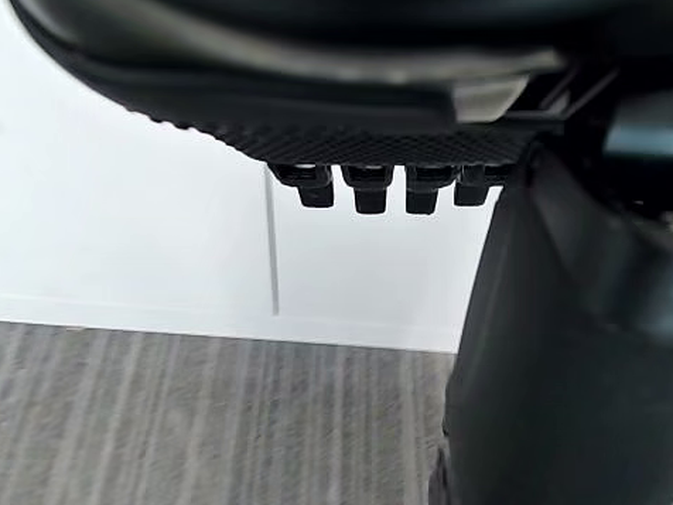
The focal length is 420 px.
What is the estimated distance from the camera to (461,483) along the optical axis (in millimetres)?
56

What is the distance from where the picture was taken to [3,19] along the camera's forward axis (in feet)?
0.99

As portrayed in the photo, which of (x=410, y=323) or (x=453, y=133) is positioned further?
(x=410, y=323)

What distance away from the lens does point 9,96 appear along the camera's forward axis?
36.6 cm

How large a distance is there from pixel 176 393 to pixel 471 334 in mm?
691

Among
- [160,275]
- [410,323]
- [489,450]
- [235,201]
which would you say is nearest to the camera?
[489,450]

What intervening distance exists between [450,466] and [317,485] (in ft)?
2.08

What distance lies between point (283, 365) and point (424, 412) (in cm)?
24.7

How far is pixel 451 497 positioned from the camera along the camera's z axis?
0.194 ft

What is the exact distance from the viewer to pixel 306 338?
0.72m

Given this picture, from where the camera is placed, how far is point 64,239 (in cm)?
52.3

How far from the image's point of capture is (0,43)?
32.5 centimetres

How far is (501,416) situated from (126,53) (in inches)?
2.51

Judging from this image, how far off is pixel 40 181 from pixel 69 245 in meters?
0.11

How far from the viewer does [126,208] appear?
0.46 meters

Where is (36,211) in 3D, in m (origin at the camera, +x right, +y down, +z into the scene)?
(-0.307, -0.041, 0.483)

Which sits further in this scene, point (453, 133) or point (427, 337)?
point (427, 337)

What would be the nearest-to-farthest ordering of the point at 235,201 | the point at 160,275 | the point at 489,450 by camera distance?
the point at 489,450 < the point at 235,201 < the point at 160,275

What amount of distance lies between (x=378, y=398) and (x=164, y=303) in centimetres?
35.5

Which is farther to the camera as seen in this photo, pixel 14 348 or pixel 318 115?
pixel 14 348

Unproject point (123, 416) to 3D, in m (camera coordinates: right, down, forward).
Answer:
(-0.304, 0.237, 0.642)

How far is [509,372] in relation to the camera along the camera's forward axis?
4.7 cm

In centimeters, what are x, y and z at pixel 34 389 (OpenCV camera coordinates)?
(-42.8, 19.8, 65.3)
